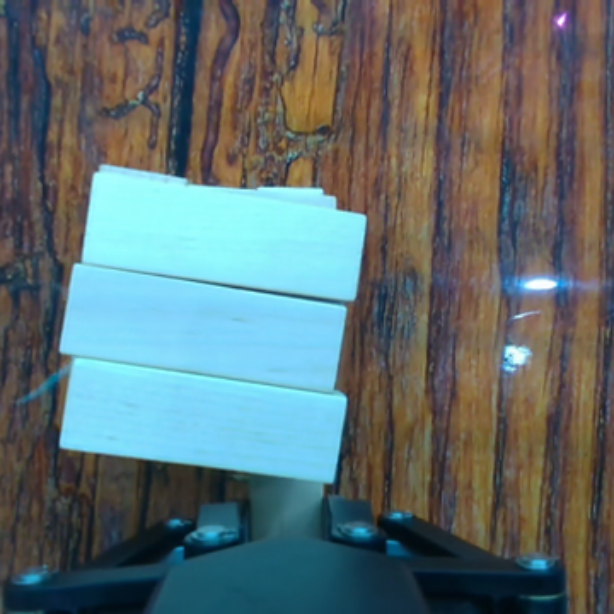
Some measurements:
Lengthwise, the pale block located at x=150, y=415 comes in at around 2.9 inches.
The pale block located at x=150, y=415 has a depth from the camera of 8.3 inches.
To grasp the pale block located at x=150, y=415, the gripper must open about 1.0 inches.
